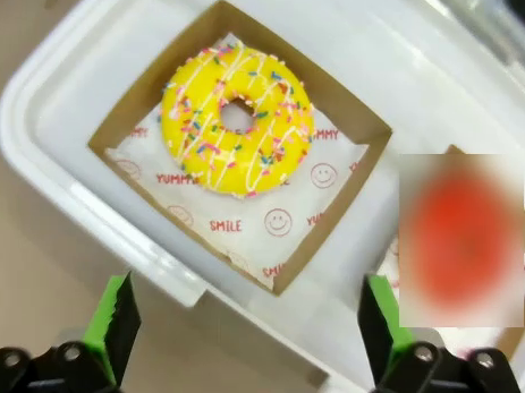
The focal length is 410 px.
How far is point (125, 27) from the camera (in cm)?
26.3
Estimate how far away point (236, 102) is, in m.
0.266
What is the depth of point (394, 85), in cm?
28.6
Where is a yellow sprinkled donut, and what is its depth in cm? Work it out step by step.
Position in the image: (230, 162)
Endpoints: (176, 73), (297, 166)
Span in pixels = sqrt((297 - 176)^2 + (166 - 73)^2) = 153 px
Real span: about 9.0 cm
Distance = focal length * real span / span in pixels = 410 * 9.0 / 153 = 24.1 cm
